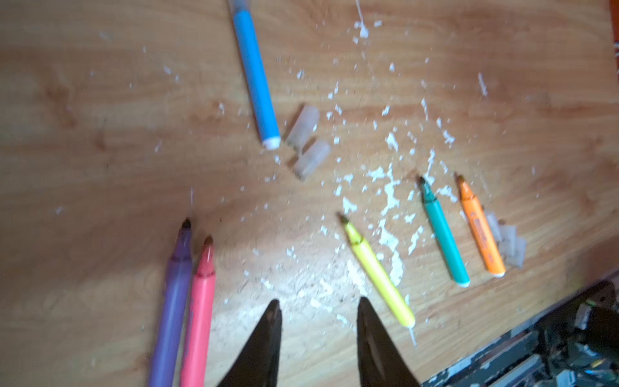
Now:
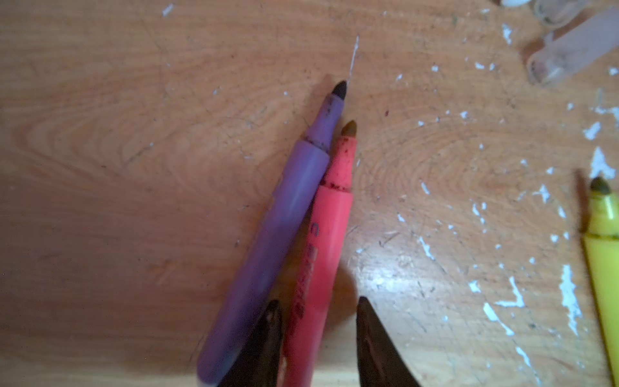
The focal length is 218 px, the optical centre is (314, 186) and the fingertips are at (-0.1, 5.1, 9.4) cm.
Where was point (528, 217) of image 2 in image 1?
[319, 245]
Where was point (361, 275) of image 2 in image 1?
[231, 315]
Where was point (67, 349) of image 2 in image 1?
out of view
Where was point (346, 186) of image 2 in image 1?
[209, 272]
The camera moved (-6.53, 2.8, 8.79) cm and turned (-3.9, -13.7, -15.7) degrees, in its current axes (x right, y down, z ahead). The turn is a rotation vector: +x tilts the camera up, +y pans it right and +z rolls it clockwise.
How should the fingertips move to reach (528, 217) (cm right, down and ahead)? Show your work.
In image 1: (319, 245)
Lens distortion: small
Corrected for the turn = (319, 245) rotated by (3.9, 13.7, 15.7) degrees = (357, 237)
Disparity in x = 357 - 528 = -171 px
Pixels from centre = 357 - 314 = 43 px
Depth = (focal length * move right - pixels from centre * move ahead) / disparity = (218 * (-6.53) - 43 * 8.79) / (-171) = (-1423.54 - 377.97) / (-171) = -1801.51 / (-171) = 10.5 cm
Right of the camera = (x - centre x) * depth / focal length = (528 - 314) * 10.5 / 218 = 10.3 cm
Down from the camera = (y - centre y) * depth / focal length = (217 - 186) * 10.5 / 218 = 1.5 cm
Offset = (right, down, depth) - fingertips = (10.3, 1.5, 10.5) - (-0.1, 5.1, 9.4) = (10.4, -3.6, 1.1) cm
Between the fingers? no
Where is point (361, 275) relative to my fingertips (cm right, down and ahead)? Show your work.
In image 1: (231, 315)
Lens distortion: small
Corrected for the turn = (231, 315) rotated by (3.9, 13.7, 15.7) degrees = (262, 270)
Disparity in x = 262 - 361 = -99 px
Pixels from centre = 262 - 314 = -52 px
Depth = (focal length * move right - pixels from centre * move ahead) / disparity = (218 * (-6.53) - (-52) * 8.79) / (-99) = (-1423.54 - (-457.08)) / (-99) = -966.46 / (-99) = 9.8 cm
Right of the camera: about 2.1 cm
Down from the camera: about 3.8 cm
Offset = (right, down, depth) - fingertips = (2.1, 3.8, 9.8) - (-0.1, 5.1, 9.4) = (2.2, -1.3, 0.4) cm
Between the fingers? maybe
